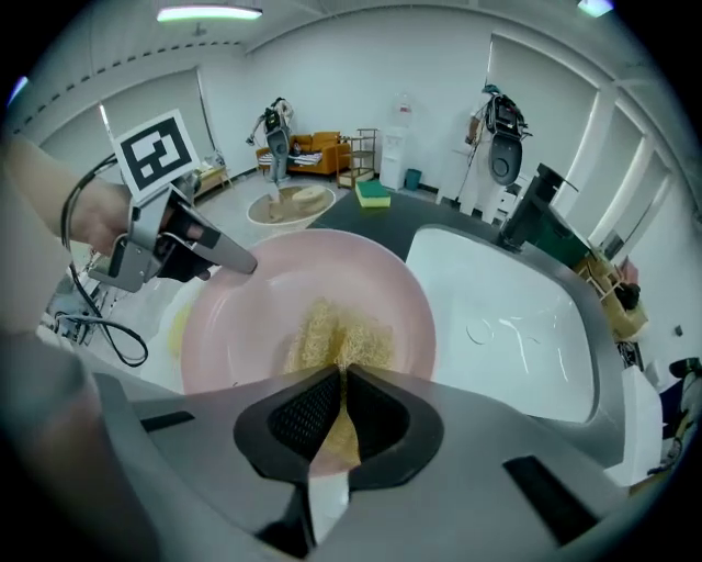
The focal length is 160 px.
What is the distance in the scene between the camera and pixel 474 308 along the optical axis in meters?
0.21

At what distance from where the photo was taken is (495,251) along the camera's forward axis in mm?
270

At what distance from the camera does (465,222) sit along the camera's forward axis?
31.2 cm

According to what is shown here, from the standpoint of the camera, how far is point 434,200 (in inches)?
79.94

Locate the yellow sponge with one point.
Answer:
[341, 328]

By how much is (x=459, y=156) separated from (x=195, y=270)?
2.32 m

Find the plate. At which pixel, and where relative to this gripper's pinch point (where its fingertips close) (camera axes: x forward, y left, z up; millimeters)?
[362,280], offset (64, -19, 56)

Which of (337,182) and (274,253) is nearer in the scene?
(274,253)

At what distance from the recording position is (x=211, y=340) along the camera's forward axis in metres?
0.15

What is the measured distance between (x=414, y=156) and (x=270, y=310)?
107.73 inches

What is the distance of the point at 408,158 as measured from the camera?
200.3 centimetres

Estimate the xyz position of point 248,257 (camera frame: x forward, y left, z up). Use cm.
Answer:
(17.5, 11.8, 3.0)

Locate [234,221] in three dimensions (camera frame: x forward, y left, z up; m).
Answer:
(1.694, 1.390, 0.742)

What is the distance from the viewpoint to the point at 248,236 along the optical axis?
4.950 feet

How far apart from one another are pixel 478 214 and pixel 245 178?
13.214 feet

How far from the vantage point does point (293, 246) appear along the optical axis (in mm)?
195

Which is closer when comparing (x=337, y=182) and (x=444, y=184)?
(x=444, y=184)

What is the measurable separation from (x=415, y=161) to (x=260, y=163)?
101.32 inches
